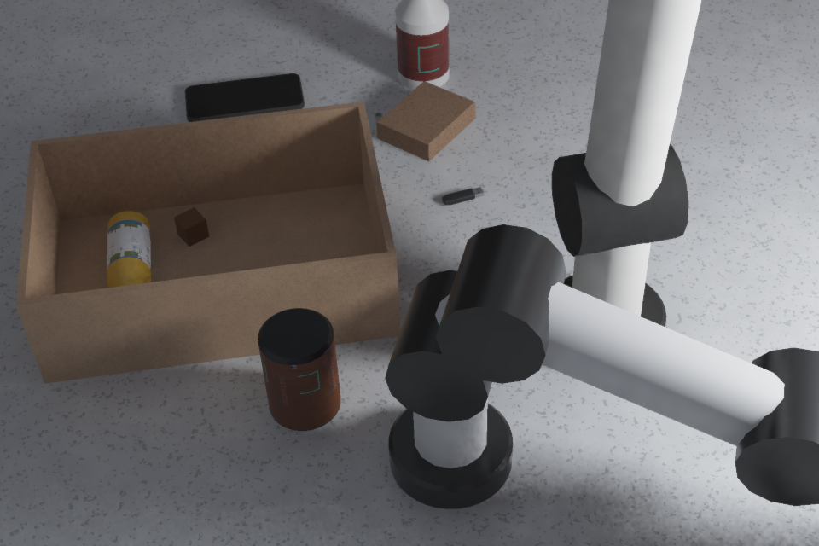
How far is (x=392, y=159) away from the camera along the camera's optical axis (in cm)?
160.3

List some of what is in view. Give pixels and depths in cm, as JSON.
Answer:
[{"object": "USB stick", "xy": [462, 196], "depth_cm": 153.8}, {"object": "box", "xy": [426, 120], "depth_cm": 161.1}]

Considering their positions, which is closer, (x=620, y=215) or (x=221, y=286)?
(x=620, y=215)

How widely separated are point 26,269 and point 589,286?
1.875ft

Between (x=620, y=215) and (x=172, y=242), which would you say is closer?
(x=620, y=215)

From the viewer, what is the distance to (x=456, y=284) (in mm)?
1082

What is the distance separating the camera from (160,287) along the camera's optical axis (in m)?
1.291

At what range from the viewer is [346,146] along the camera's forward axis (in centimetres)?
152.4

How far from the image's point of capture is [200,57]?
176.8cm

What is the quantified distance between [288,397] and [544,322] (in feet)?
1.055

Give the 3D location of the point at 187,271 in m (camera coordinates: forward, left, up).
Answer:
(1.470, 0.253, 0.001)

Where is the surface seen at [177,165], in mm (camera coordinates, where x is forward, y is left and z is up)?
(1507, 271, 125)

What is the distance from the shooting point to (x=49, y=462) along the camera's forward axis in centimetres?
128.9

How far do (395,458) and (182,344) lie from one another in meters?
0.271

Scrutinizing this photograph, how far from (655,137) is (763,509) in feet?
1.223

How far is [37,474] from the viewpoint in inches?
50.36

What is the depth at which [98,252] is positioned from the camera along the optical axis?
1.497m

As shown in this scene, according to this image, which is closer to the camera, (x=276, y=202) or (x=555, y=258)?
(x=555, y=258)
